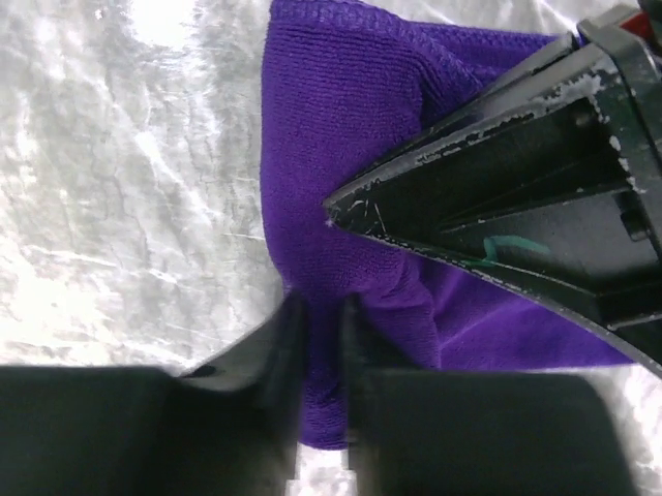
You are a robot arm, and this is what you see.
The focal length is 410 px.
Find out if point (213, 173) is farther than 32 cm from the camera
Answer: No
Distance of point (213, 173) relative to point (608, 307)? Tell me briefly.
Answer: 13.4 cm
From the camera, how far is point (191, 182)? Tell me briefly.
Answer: Looks like 15.2 cm.
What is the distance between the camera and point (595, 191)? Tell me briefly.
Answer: Roughly 8.7 cm.
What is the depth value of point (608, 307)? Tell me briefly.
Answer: Close to 10.6 cm.
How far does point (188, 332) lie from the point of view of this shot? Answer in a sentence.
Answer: It's 17.6 cm away.
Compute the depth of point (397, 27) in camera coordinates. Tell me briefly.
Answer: 11.1 cm from the camera.
